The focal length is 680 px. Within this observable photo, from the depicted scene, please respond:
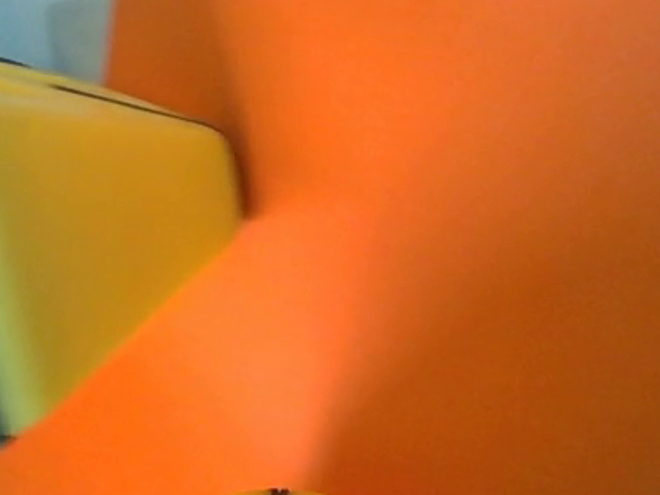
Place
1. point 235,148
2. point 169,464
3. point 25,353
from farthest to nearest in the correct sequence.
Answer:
point 169,464, point 235,148, point 25,353

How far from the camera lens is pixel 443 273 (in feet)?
0.25

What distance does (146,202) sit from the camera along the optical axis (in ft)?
0.25

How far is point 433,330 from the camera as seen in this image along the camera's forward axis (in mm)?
78

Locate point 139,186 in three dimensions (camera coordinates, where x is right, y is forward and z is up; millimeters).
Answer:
(-21, 74, 7)

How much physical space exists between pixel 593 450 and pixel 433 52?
0.04 metres

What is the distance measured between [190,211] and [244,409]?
0.04m

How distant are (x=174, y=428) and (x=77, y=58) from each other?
6.4 cm

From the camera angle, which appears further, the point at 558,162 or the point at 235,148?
the point at 235,148

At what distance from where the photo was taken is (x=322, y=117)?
0.08m

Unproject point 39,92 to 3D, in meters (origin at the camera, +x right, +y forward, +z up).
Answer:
(-0.032, 0.073, 0.017)

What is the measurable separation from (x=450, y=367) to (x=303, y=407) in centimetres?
2.6

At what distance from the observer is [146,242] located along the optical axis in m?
0.08

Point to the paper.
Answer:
[506, 202]

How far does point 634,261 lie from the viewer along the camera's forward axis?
0.211ft

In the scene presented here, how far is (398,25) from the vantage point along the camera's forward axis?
0.07 meters

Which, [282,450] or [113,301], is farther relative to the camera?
[282,450]

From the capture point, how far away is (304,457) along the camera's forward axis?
0.322ft
